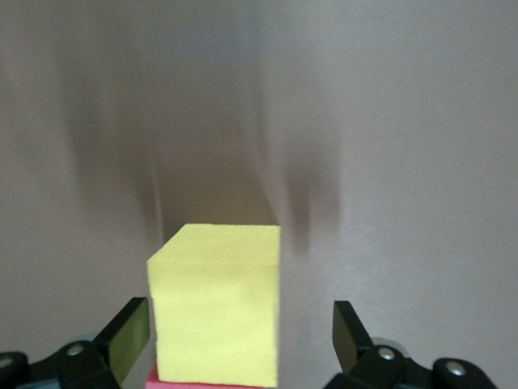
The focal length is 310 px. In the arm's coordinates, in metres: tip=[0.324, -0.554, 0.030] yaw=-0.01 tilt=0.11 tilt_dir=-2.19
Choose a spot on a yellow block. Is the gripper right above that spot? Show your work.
Yellow block: pixel (216, 311)
Going straight down, the gripper lands at: (241, 316)
Offset right in the image ~ -0.008 m
Offset up in the image ~ 0.017 m
Image right, in the arm's axes = (cos(yaw), sin(yaw)) = (cos(-0.01), sin(-0.01)) = (1.000, -0.010)
Image up, in the arm's axes = (-sin(yaw), cos(yaw)) = (0.010, 1.000)
Move = offset right * image right + offset up * image up = -0.008 * (1.000, -0.010) + 0.017 * (0.010, 1.000) = (-0.008, 0.017) m
Target = tip + move = (0.324, -0.554) + (-0.008, 0.017) = (0.316, -0.537) m
Length of the move = sqrt((-0.008)**2 + 0.017**2) = 0.019 m
Lined up (within 0.02 m)? 0.019 < 0.02, so yes
